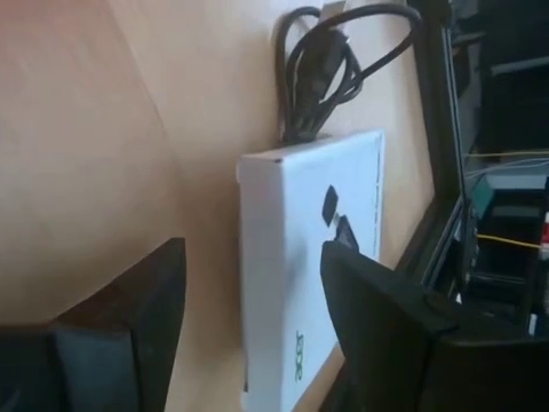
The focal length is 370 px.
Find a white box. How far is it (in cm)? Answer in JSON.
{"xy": [288, 176], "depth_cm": 11.2}
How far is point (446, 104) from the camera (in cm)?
29.1
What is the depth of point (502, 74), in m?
3.506
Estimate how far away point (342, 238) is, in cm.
15.4
